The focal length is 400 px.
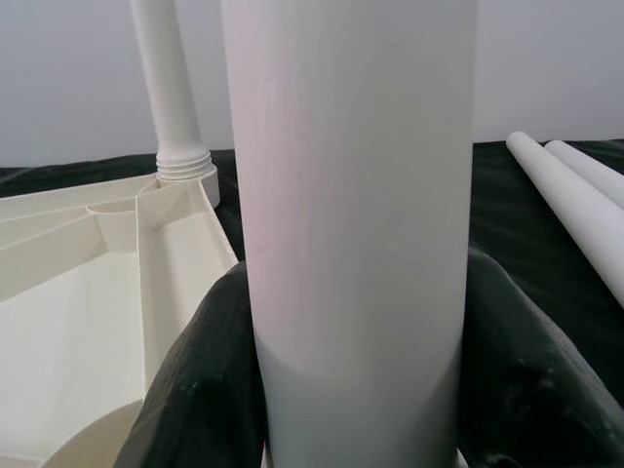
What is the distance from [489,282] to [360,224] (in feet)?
0.087

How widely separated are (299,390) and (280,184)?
32 mm

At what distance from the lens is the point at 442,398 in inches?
2.46

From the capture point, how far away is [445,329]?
60mm

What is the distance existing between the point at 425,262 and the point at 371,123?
0.021 m

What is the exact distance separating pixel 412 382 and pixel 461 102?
42 millimetres

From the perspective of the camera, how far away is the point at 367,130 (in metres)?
0.054

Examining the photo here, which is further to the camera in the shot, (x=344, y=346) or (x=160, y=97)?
(x=160, y=97)

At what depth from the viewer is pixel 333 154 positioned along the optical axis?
54 mm

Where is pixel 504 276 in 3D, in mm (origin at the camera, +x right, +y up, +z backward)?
(33, -8, -67)

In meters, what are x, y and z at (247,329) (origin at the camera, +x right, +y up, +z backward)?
(-0.011, -0.016, -0.065)

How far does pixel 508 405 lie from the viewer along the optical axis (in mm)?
55

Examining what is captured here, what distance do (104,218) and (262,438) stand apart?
13.62 inches

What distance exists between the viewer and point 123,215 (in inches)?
14.02

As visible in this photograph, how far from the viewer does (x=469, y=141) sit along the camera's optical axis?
0.193 ft

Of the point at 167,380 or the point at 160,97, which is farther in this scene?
the point at 160,97

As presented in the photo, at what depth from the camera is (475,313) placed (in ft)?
0.202

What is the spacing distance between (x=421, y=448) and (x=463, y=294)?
2.5cm

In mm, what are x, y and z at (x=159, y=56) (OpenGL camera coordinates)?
(-134, 151, -341)

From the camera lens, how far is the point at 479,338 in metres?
0.060
